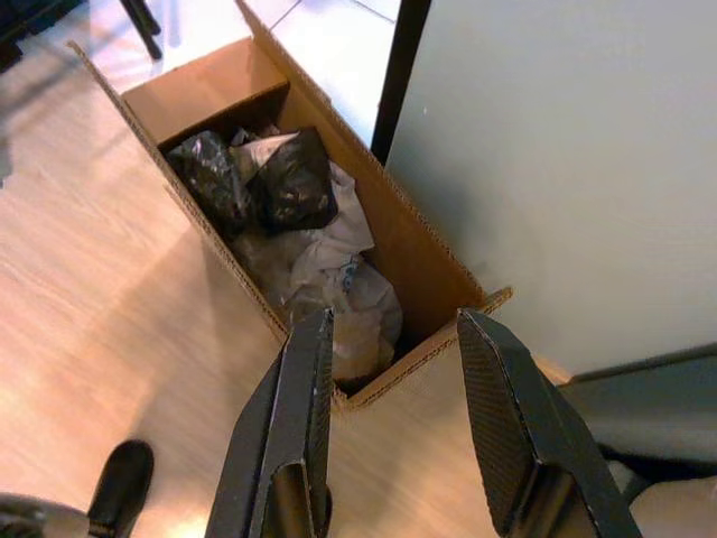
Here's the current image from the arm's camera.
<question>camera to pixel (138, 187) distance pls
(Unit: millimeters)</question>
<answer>Around 799 millimeters.</answer>
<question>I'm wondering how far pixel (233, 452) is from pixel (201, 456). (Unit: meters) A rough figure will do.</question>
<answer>Around 0.68 meters.</answer>
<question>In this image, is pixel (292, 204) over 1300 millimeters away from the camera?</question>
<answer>No.</answer>
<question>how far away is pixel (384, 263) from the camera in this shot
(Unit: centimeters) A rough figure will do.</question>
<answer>Around 59 centimeters.</answer>
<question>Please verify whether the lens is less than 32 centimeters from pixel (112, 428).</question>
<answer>No.</answer>
